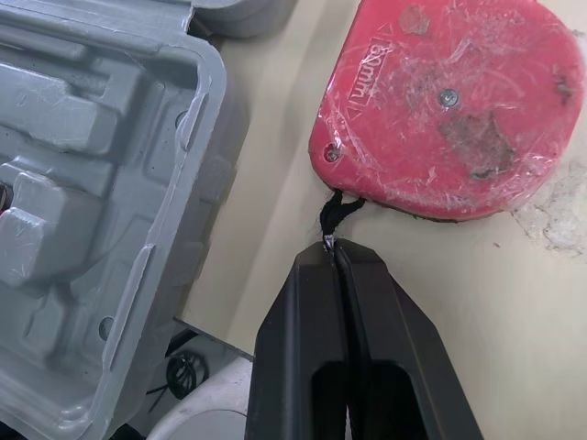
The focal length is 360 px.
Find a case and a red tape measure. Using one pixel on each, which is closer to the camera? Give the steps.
Case: pixel (83, 137), depth ≈ 10.9 cm
Red tape measure: pixel (449, 120), depth ≈ 8.4 cm
Compare the depths: 8.4 < 10.9
Closer: red tape measure
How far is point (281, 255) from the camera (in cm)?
10.3
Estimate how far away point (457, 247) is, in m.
0.094
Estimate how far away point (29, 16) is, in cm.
11.6
